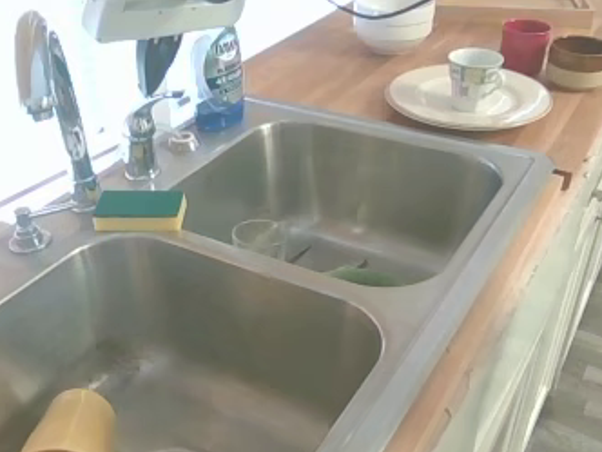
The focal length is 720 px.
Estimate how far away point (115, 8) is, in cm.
76.3
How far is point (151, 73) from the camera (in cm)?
87.8
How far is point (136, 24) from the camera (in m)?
0.80
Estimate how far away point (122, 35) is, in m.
0.80
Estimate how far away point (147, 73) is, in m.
0.87
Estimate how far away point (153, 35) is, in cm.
82.6
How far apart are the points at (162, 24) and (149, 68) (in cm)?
6.7
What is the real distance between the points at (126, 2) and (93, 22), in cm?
4.1
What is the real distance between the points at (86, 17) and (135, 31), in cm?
5.6
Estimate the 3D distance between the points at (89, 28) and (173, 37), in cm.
11.3
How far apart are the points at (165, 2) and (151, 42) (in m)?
0.06
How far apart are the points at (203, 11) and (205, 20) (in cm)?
1.4
